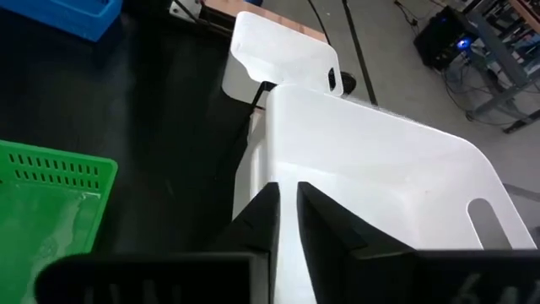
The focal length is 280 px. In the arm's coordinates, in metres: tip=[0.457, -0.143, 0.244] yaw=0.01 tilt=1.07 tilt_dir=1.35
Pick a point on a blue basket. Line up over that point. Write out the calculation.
Blue basket: at (83, 17)
Spot straight below the gripper: (188, 302)
Offset right in the image ≈ -0.213 m
Offset up in the image ≈ 0.321 m
Image right, in the arm's axes = (cos(yaw), sin(yaw)) = (cos(0.01), sin(0.01)) = (1.000, 0.010)
Image up, in the arm's axes = (-sin(yaw), cos(yaw)) = (-0.010, 1.000)
Move = offset right × image right + offset up × image up = -0.213 × (1.000, 0.010) + 0.321 × (-0.010, 1.000) = (-0.216, 0.319) m
Target = tip + move = (0.457, -0.143) + (-0.216, 0.319) = (0.241, 0.176) m
Distance to move = √((-0.216)² + 0.319²) = 0.385 m
Lined up before moving (within 0.02 m)? 0.385 ≥ 0.02, so no
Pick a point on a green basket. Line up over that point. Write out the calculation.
Green basket: at (55, 181)
Spot straight below the gripper: (188, 302)
Offset right in the image ≈ -0.159 m
Offset up in the image ≈ 0.098 m
Image right, in the arm's axes = (cos(yaw), sin(yaw)) = (cos(0.01), sin(0.01)) = (1.000, 0.010)
Image up, in the arm's axes = (-sin(yaw), cos(yaw)) = (-0.010, 1.000)
Move = offset right × image right + offset up × image up = -0.159 × (1.000, 0.010) + 0.098 × (-0.010, 1.000) = (-0.160, 0.096) m
Target = tip + move = (0.457, -0.143) + (-0.160, 0.096) = (0.297, -0.047) m
Distance to move = √((-0.160)² + 0.096²) = 0.187 m
Lined up before moving (within 0.02 m)? 0.187 ≥ 0.02, so no
